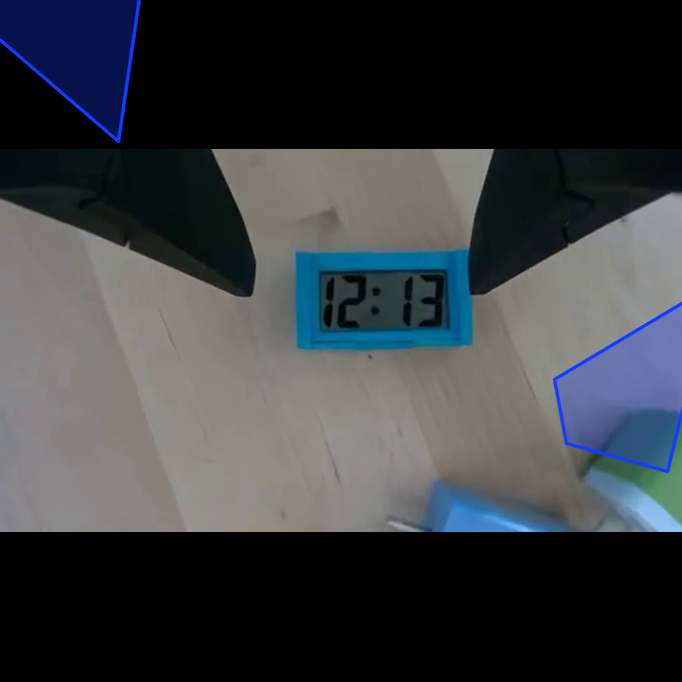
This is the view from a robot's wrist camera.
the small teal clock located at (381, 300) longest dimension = 2.4 inches
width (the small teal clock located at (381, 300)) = 1.4 inches
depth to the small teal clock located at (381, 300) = 5.7 inches
